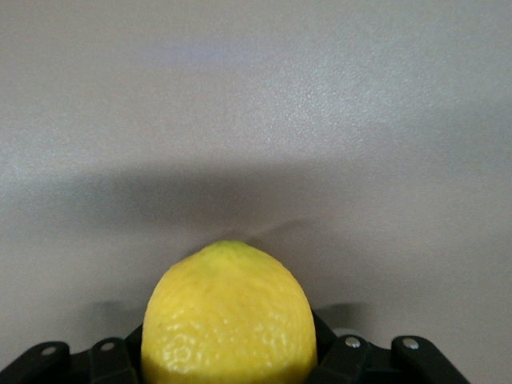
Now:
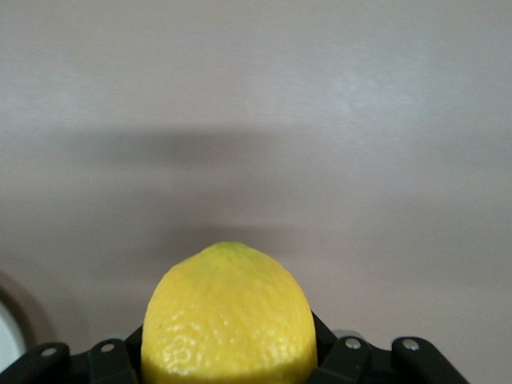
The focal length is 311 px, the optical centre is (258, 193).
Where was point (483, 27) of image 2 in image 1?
out of view
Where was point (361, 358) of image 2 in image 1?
on the gripper
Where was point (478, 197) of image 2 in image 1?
[437, 53]
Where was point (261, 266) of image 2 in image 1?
moved
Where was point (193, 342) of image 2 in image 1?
moved
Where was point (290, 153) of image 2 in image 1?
[41, 32]
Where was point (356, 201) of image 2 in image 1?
[192, 106]
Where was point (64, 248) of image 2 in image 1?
out of view
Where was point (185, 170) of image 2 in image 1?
out of view
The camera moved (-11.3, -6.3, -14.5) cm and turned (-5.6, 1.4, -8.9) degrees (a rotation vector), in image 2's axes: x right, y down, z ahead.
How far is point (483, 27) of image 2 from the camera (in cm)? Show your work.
In image 1: out of view, so can't triangulate
Depth by eye ≈ 24.1 cm
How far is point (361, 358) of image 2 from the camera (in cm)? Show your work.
In image 1: it moves with the camera, so can't triangulate
Depth by eye ≈ 10.1 cm
